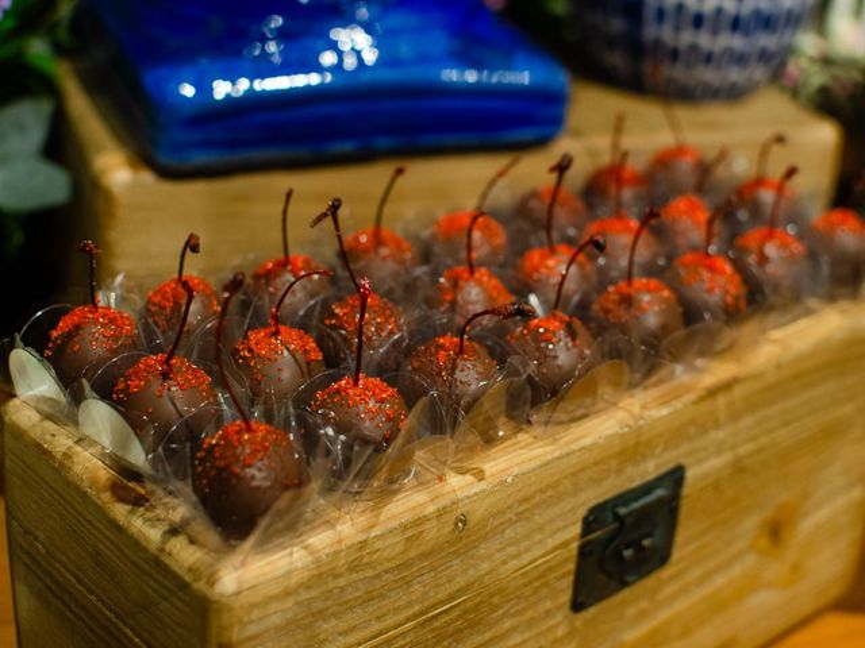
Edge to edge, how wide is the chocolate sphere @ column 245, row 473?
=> 0.027 metres.
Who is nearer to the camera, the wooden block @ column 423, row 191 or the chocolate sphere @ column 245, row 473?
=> The chocolate sphere.
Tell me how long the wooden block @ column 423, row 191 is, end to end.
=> 0.274 metres.
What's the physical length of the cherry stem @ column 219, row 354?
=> 0.037 metres.
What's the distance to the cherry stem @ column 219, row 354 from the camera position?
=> 0.422 metres.
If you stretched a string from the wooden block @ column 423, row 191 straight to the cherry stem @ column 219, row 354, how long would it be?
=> 0.224 metres.
